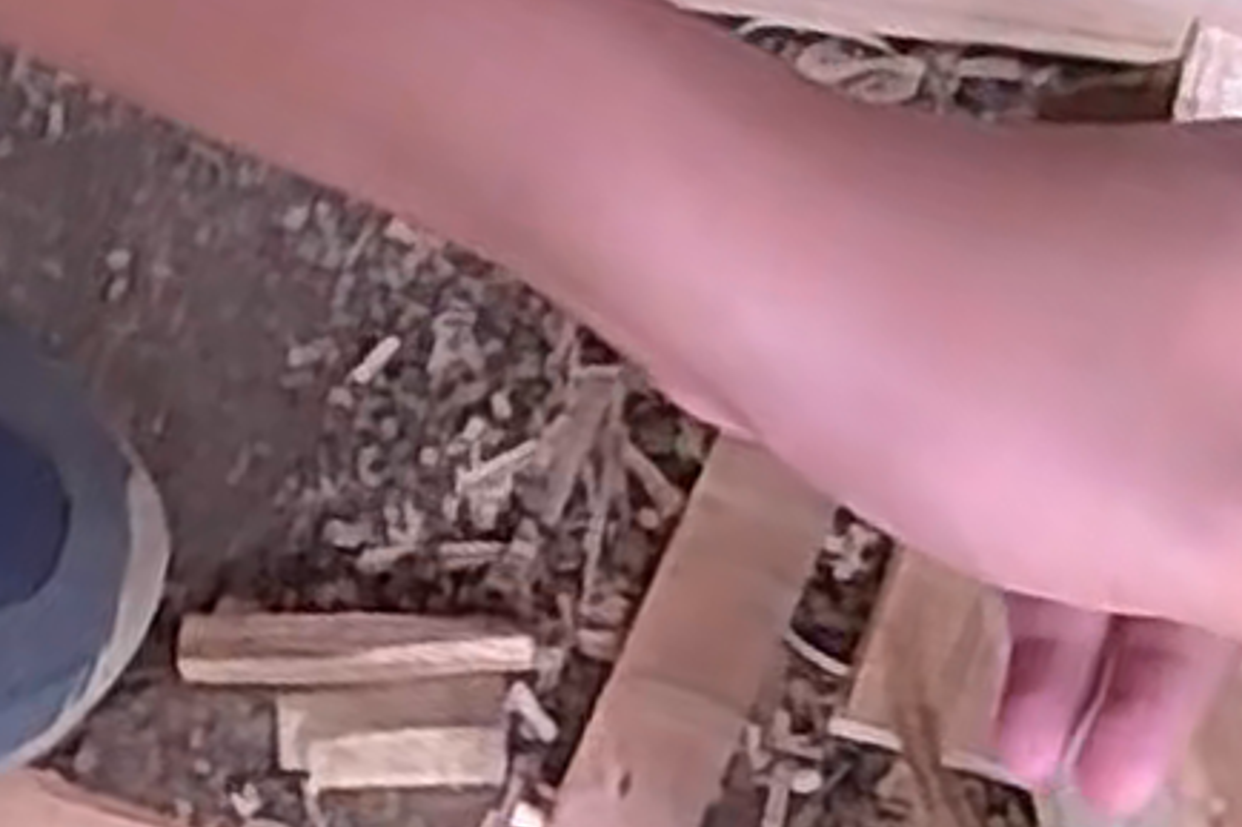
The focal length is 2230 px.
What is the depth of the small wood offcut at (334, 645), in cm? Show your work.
Edges: (176, 647), (537, 654)
True size ≈ 7.6 cm
Apparent size = √((537 - 176)² + (654 - 647)²) = 361 px
Distance from the camera = focal length · true size / apparent size = 2230 · 7.6 / 361 = 46.9 cm
